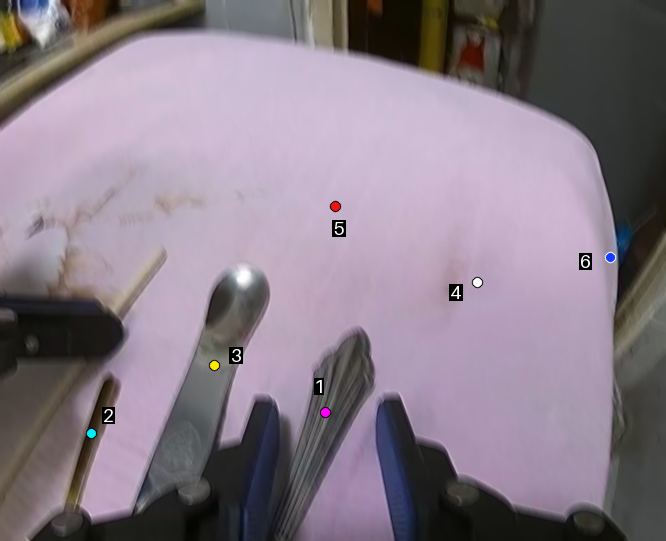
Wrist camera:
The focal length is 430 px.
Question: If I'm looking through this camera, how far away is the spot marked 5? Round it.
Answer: 19 cm

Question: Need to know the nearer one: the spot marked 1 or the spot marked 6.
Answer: the spot marked 1

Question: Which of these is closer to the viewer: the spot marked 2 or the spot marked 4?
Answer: the spot marked 2

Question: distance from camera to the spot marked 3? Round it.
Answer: 13 cm

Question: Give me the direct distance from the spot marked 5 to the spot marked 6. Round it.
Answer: 14 cm

